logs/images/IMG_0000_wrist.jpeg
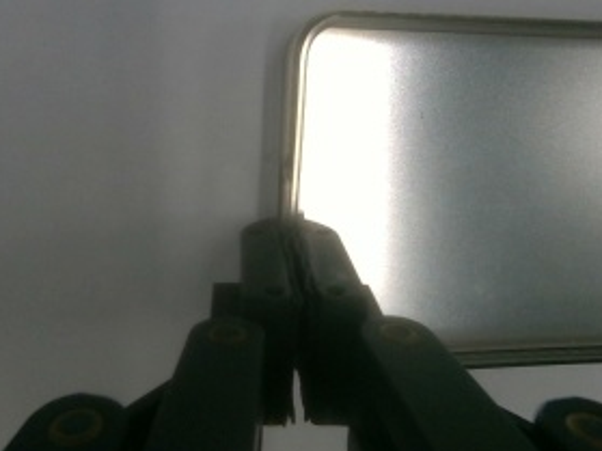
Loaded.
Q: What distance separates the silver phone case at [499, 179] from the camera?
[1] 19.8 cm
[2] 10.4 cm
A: [2] 10.4 cm
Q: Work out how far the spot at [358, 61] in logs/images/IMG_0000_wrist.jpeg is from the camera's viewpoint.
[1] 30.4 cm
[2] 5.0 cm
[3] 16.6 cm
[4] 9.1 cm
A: [4] 9.1 cm
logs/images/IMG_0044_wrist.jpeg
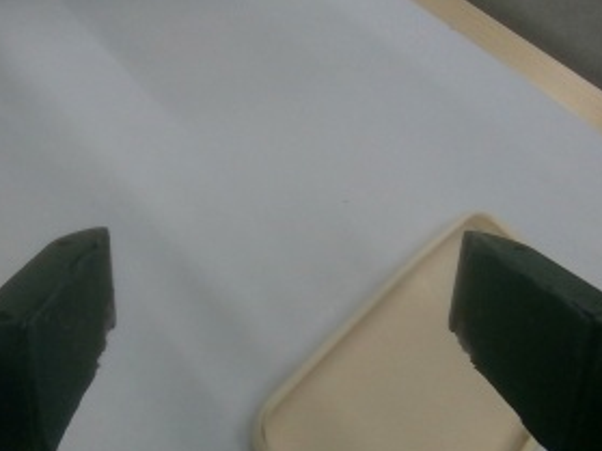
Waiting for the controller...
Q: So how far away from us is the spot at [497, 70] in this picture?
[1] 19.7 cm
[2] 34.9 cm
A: [2] 34.9 cm
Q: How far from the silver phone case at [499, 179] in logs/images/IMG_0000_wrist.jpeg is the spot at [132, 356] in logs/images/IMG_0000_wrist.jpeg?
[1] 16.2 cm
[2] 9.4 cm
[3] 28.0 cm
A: [2] 9.4 cm
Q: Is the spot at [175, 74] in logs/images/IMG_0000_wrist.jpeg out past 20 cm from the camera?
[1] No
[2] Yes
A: [1] No
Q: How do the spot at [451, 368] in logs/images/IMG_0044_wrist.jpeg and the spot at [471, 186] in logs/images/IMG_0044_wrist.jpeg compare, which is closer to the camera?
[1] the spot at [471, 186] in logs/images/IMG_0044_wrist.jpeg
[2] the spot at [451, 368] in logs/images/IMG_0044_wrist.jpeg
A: [2] the spot at [451, 368] in logs/images/IMG_0044_wrist.jpeg
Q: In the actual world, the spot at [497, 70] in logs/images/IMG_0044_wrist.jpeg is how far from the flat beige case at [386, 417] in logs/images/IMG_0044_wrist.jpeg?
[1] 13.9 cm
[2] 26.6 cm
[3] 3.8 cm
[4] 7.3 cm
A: [2] 26.6 cm
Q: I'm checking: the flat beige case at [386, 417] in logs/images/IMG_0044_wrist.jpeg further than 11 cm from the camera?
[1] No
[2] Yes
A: [2] Yes
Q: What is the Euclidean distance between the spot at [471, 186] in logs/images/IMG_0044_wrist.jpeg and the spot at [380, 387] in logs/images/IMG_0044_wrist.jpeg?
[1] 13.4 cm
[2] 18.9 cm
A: [1] 13.4 cm
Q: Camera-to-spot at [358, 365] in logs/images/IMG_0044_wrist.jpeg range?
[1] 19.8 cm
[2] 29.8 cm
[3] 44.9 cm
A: [1] 19.8 cm
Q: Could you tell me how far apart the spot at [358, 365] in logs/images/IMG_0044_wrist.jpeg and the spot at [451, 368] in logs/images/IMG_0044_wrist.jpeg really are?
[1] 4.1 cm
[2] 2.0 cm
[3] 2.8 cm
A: [1] 4.1 cm
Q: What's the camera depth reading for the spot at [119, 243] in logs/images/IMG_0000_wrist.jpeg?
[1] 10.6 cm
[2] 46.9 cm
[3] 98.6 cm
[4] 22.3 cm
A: [1] 10.6 cm
